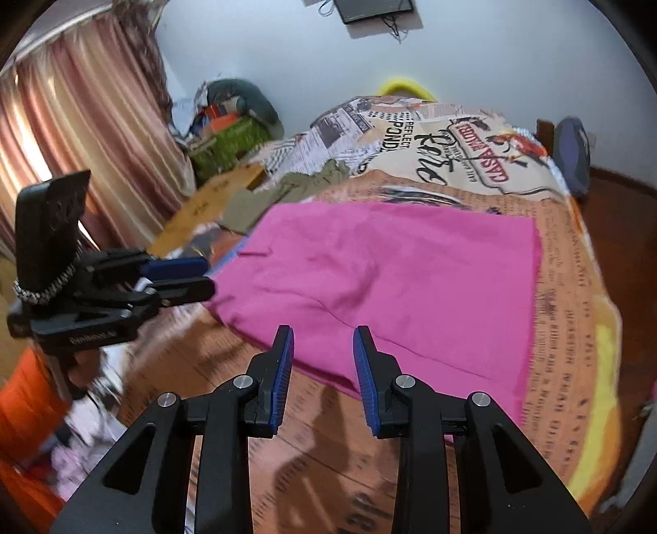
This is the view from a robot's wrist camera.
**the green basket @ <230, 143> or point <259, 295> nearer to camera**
Point <259, 295>.

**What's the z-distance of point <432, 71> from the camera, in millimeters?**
Roughly 954 mm.

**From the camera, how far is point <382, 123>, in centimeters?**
Roughly 58.8 cm.

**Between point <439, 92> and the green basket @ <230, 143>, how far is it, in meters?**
Roughly 1.316 m.

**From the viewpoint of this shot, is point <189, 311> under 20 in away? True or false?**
True.

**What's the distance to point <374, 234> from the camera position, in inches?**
Roughly 11.1 in.

